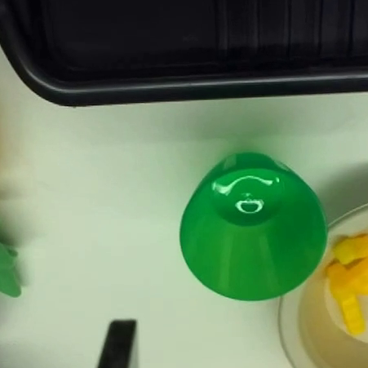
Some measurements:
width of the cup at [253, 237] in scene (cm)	7.8
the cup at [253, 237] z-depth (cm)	33.4
